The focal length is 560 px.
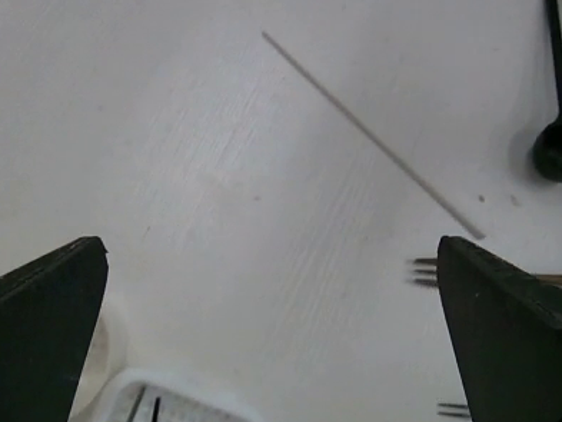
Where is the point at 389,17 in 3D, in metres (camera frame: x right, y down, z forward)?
(0.089, -0.157, 0.448)

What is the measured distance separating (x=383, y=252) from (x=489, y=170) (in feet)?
0.358

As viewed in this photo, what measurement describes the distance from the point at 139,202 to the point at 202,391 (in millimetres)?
138

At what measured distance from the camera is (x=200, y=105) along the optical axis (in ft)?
1.368

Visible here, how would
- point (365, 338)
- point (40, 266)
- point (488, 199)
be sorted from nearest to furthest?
1. point (40, 266)
2. point (365, 338)
3. point (488, 199)

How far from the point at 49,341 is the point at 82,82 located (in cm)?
33.0

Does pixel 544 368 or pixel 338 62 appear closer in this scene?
pixel 544 368

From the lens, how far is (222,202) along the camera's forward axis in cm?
40.6

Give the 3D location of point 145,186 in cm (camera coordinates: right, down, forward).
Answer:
(-9.7, -1.8, 40.1)

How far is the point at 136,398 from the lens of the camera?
367mm

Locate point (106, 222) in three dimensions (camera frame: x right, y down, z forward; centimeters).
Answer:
(-12.2, 0.8, 39.4)

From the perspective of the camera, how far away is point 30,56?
40.9 centimetres

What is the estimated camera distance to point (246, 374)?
0.387 meters

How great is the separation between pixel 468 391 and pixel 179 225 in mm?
297

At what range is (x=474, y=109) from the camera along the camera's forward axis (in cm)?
44.2

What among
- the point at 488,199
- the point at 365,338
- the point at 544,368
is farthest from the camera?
the point at 488,199

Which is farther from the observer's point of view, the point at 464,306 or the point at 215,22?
the point at 215,22

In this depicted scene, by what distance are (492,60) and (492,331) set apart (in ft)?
1.293

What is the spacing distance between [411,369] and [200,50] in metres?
0.282

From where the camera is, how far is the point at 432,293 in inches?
16.21

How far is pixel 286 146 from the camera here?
1.374ft

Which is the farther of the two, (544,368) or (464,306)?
(464,306)

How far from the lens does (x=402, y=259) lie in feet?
1.358
